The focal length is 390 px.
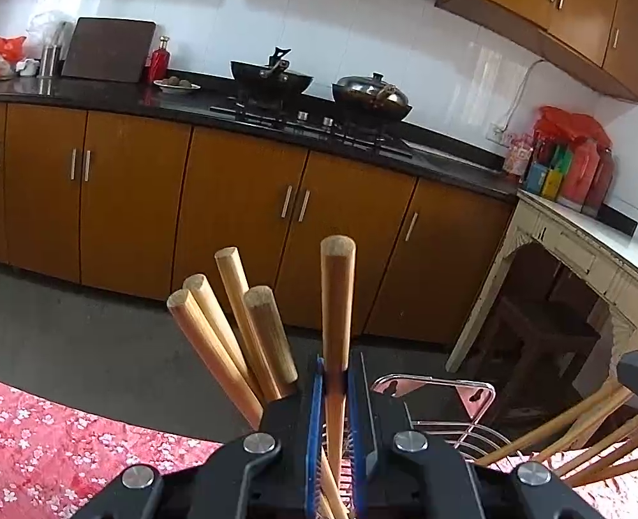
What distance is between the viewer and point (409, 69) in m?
1.60

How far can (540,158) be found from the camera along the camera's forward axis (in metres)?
1.70

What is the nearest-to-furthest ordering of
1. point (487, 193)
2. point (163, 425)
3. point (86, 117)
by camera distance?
point (163, 425), point (86, 117), point (487, 193)

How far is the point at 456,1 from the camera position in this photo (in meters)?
1.32

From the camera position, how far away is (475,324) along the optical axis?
143.8cm

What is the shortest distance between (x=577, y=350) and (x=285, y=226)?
109.5cm

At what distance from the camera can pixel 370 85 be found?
1310 mm

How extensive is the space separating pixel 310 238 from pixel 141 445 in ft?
3.52

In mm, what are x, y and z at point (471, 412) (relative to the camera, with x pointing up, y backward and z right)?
(-99, -227, 98)

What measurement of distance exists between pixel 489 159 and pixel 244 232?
50.23 inches

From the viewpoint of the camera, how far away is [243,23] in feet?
4.79

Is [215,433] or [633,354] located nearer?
[633,354]

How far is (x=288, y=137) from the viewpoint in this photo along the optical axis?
1.16m

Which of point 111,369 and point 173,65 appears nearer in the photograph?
point 111,369

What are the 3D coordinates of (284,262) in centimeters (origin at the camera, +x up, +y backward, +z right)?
(-0.8, -135.4, -12.0)

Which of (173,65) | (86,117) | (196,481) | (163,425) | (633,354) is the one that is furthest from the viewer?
(173,65)

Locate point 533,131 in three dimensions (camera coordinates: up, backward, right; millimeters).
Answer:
(674, -1752, 1103)

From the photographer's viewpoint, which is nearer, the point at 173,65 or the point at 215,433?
the point at 215,433

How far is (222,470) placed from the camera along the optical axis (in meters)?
0.07

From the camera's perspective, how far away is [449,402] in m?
1.35

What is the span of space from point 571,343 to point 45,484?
1.37 m

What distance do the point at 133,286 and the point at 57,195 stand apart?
441mm

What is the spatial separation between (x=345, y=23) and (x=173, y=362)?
1514mm
